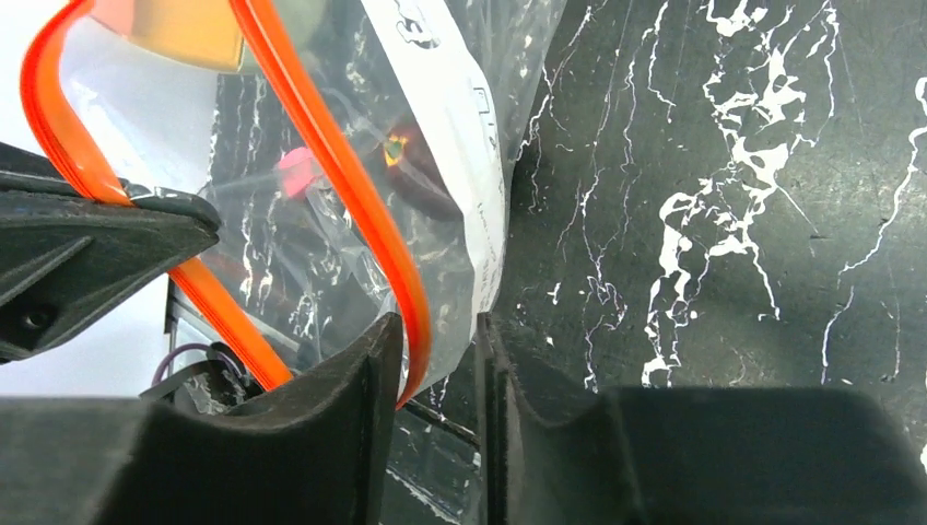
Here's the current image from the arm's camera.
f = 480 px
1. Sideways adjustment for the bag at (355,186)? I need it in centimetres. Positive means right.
-1.6
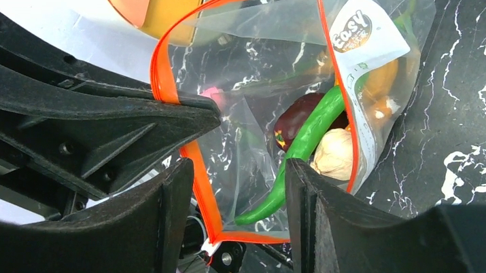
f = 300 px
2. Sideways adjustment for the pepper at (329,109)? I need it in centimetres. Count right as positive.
7.7
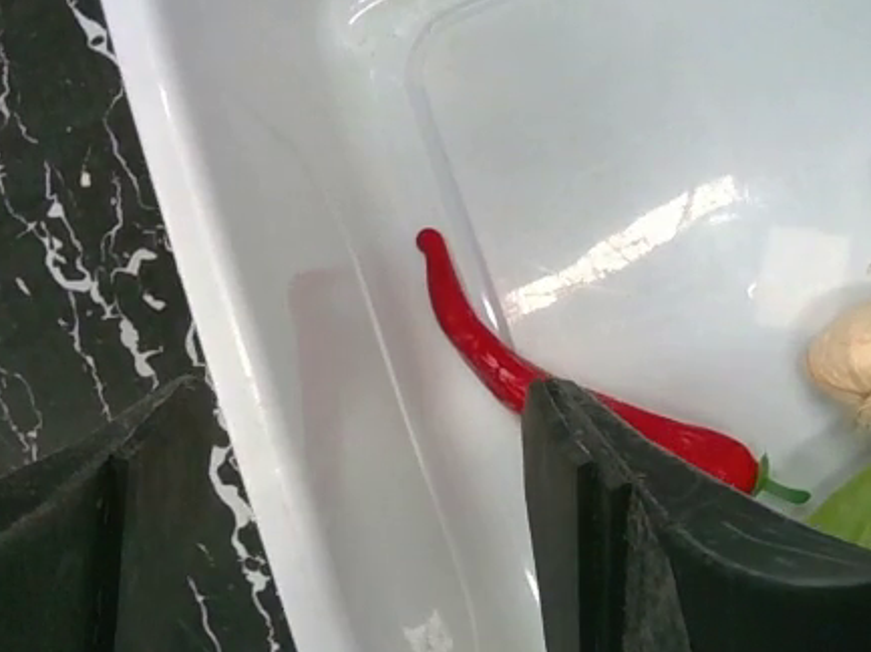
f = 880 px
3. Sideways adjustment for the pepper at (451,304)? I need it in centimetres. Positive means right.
2.6
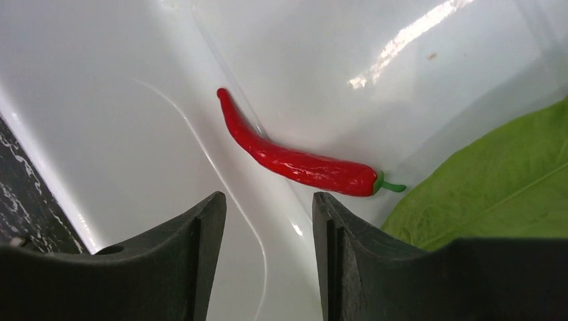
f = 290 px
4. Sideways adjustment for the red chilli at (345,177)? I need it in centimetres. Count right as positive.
5.5
